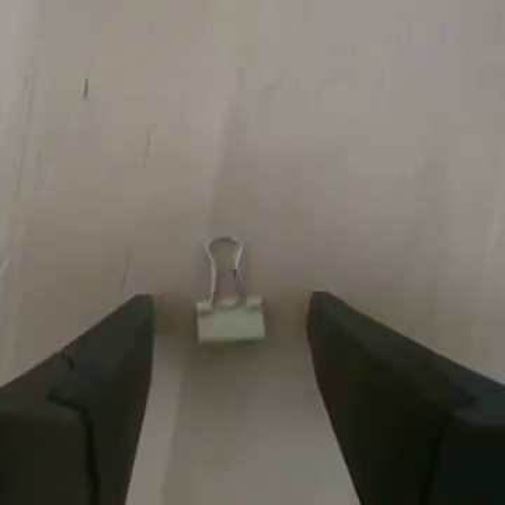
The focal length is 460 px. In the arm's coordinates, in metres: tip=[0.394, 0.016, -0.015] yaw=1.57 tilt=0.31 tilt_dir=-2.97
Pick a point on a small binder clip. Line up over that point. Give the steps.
Small binder clip: at (229, 316)
Going straight down, the gripper lands at: (232, 329)
Error right in the picture ~ -0.001 m
Error up in the picture ~ 0.005 m
Picture right, in the arm's axes = (cos(yaw), sin(yaw)) = (cos(1.57), sin(1.57)) = (0.001, 1.000)
Picture up, in the arm's axes = (-sin(yaw), cos(yaw)) = (-1.000, 0.001)
Move = error right * picture right + error up * picture up = -0.001 * (0.001, 1.000) + 0.005 * (-1.000, 0.001) = (-0.005, -0.001) m
Goal = tip + move = (0.394, 0.016) + (-0.005, -0.001) = (0.389, 0.015) m
Length of the move = sqrt((-0.005)**2 + (-0.001)**2) = 0.005 m
Lined up before moving (within 0.02 m)? 0.005 < 0.02, so yes
